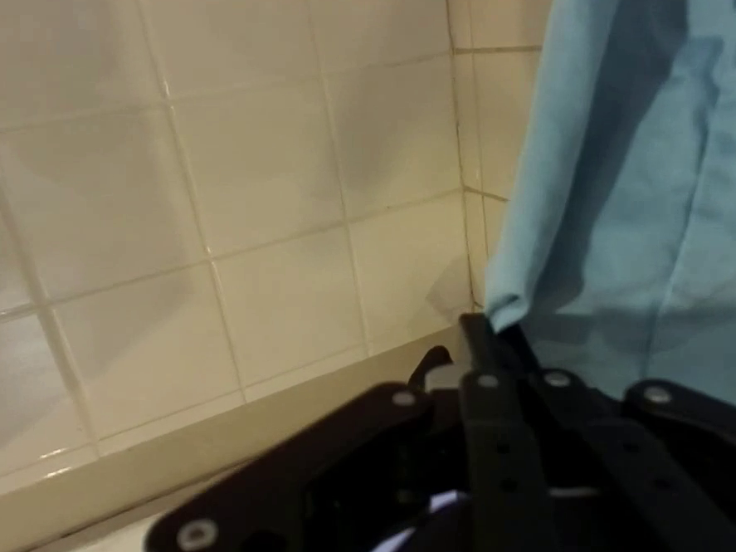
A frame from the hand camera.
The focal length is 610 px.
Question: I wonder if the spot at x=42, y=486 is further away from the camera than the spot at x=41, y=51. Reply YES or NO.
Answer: YES

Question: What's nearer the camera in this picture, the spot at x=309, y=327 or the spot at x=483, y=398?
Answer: the spot at x=483, y=398

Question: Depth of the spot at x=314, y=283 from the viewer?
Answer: 50.0 cm

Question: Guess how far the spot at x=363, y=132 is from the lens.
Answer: 47.7 cm

